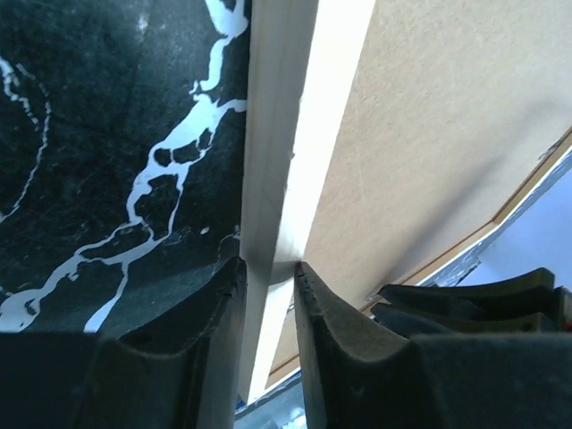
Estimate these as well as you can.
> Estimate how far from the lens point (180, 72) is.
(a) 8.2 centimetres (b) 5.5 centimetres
(a)
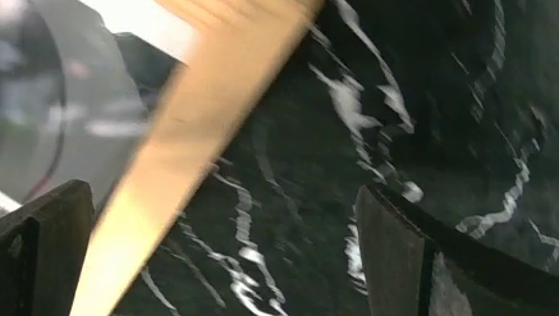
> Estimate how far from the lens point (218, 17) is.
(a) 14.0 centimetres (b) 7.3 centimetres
(a)
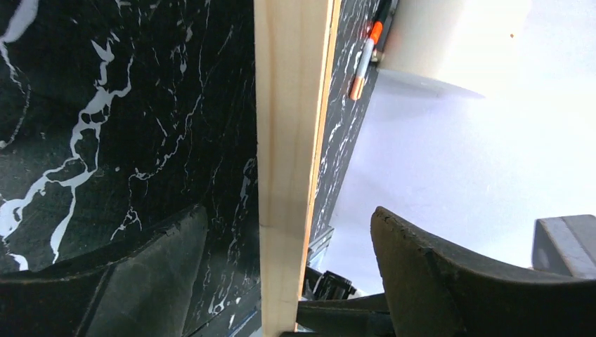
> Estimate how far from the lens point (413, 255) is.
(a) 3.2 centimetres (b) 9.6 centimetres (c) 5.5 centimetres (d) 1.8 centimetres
(b)
